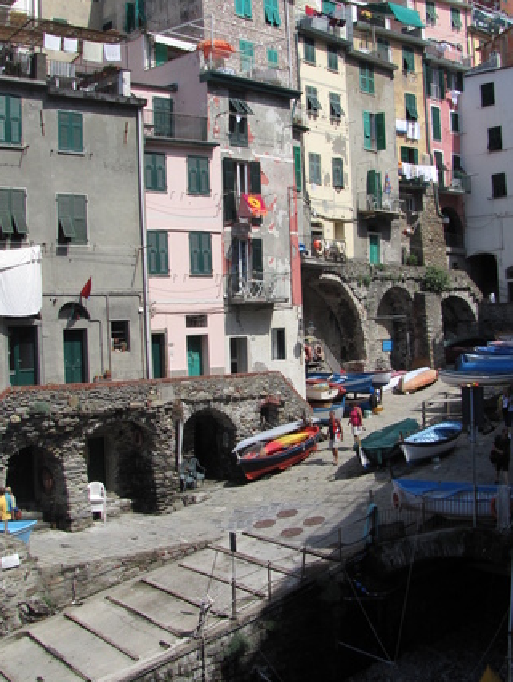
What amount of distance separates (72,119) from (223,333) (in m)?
10.6

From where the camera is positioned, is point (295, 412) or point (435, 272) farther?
point (435, 272)

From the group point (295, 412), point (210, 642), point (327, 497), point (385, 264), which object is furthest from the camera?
point (385, 264)

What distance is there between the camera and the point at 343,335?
151 feet

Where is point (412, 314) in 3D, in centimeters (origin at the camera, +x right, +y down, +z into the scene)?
(940, -160, 4992)

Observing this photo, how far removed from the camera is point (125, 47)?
3925 cm

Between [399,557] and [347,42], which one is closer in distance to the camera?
[399,557]

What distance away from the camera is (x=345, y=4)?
55171 mm

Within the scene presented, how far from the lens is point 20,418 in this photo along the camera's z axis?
2618 cm

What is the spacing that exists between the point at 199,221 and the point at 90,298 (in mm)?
6181

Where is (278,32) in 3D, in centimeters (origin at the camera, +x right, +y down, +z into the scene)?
(115, -1648, 4380)

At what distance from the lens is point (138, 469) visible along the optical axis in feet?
98.3

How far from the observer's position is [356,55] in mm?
49080

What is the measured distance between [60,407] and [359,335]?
2199 centimetres

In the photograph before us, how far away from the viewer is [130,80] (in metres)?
33.5

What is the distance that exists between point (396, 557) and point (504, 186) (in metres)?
43.0

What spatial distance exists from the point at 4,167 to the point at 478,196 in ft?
132

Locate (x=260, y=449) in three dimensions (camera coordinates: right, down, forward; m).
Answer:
(0.16, 4.02, 31.25)

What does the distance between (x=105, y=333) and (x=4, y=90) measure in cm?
903

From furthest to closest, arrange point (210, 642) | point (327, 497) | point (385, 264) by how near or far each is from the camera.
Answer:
point (385, 264) > point (327, 497) > point (210, 642)

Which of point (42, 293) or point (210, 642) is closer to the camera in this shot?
point (210, 642)

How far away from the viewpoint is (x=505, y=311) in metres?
55.1

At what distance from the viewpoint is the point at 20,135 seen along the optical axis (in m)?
28.3
